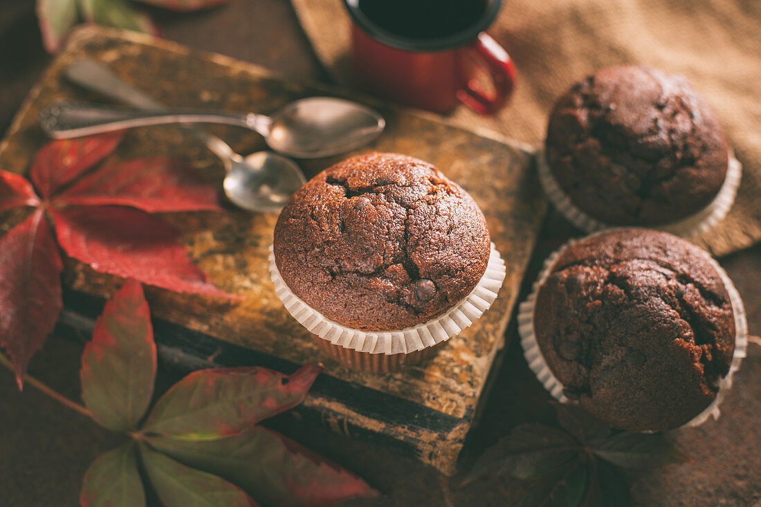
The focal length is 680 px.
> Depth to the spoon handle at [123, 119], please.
Its depth is about 10.3 inches.
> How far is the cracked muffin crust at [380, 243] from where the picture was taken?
Depth: 7.9 inches.
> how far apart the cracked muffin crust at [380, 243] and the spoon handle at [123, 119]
I get 5.0 inches.
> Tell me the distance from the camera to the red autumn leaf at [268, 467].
8.7 inches.
